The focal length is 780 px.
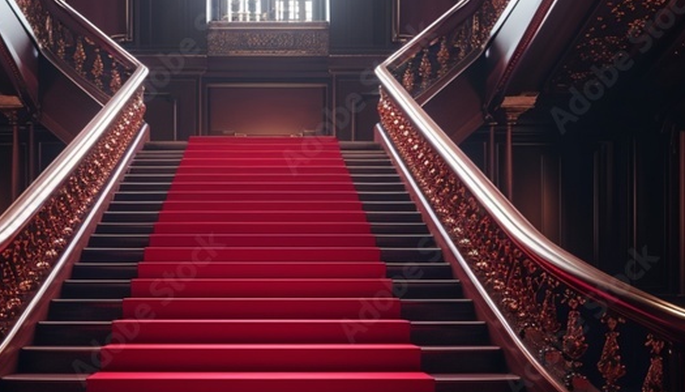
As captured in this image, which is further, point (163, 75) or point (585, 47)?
point (163, 75)

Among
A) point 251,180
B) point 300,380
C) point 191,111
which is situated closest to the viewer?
point 300,380

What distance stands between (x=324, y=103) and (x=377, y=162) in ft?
10.4

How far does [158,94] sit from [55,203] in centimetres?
552

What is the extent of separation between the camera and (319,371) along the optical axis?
12.6ft

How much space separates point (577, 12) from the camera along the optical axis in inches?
247

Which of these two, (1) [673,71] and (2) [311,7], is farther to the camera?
(2) [311,7]

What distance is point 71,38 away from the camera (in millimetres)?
8231

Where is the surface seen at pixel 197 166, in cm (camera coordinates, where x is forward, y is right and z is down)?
(720, -135, -27)

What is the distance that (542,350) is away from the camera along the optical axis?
3729mm

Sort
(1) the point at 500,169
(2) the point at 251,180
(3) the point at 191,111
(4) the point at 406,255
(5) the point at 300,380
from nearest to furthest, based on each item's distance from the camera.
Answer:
(5) the point at 300,380 → (4) the point at 406,255 → (2) the point at 251,180 → (1) the point at 500,169 → (3) the point at 191,111

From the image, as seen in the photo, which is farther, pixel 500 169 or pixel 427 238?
pixel 500 169

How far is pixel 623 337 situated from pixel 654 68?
255 cm

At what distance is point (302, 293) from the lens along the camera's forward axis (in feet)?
15.4

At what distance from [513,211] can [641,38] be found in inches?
125

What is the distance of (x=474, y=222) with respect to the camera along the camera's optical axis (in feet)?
15.7

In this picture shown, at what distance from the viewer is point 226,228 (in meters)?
5.69

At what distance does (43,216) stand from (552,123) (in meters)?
5.94

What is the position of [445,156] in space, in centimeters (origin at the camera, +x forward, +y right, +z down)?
(536, 68, -26)

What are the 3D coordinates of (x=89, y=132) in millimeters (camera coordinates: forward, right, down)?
(5680, -1873, -468)

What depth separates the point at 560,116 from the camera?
859 cm

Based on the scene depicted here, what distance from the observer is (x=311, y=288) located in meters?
4.69

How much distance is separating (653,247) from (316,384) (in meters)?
5.29
